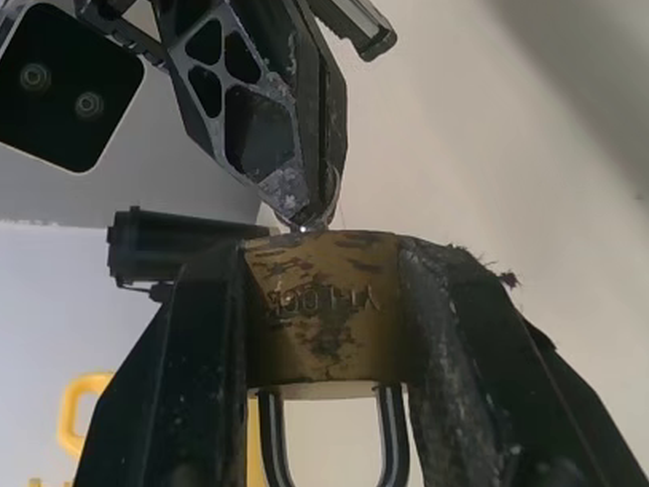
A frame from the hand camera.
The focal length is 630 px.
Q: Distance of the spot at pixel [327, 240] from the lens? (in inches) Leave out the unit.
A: 4
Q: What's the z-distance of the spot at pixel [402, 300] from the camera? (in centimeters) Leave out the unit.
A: 9
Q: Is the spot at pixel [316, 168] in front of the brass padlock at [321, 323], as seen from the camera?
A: Nope
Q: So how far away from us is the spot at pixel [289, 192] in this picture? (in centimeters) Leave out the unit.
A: 11
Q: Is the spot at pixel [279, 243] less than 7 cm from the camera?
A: Nope
